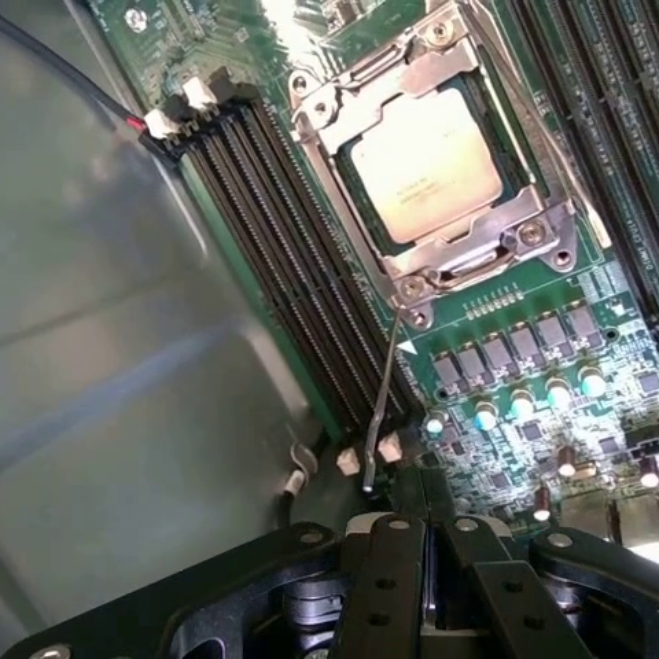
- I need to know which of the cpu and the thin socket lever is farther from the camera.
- The thin socket lever, it's more distant.
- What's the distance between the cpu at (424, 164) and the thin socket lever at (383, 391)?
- I get 8.8 centimeters.
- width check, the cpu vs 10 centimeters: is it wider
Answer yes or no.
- No
